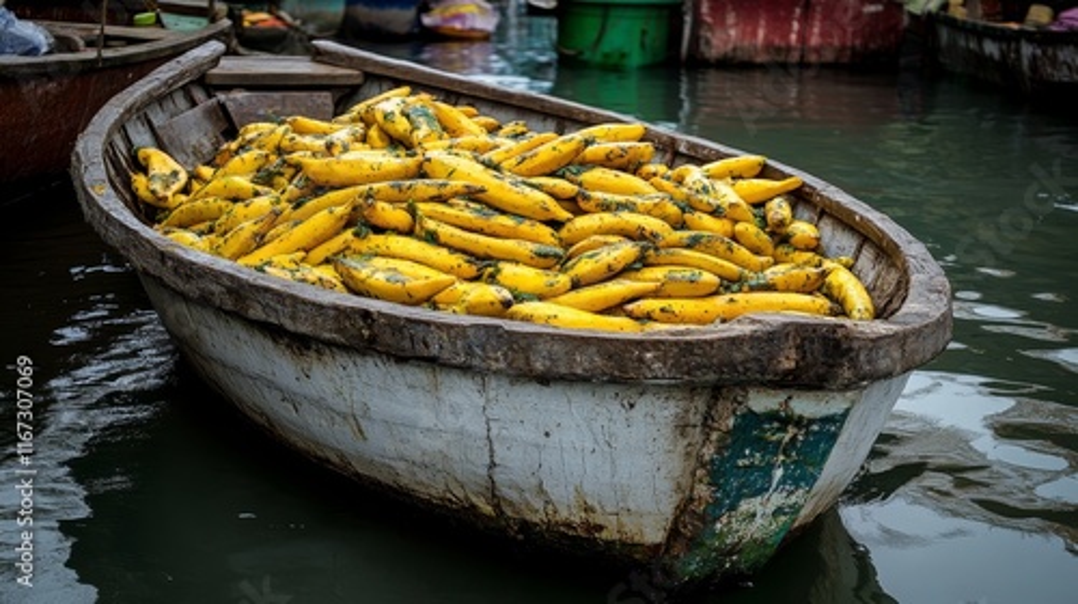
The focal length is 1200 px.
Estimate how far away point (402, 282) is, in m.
3.58
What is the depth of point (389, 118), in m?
5.10
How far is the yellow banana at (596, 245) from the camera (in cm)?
389.1
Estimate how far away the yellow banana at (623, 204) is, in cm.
417.6
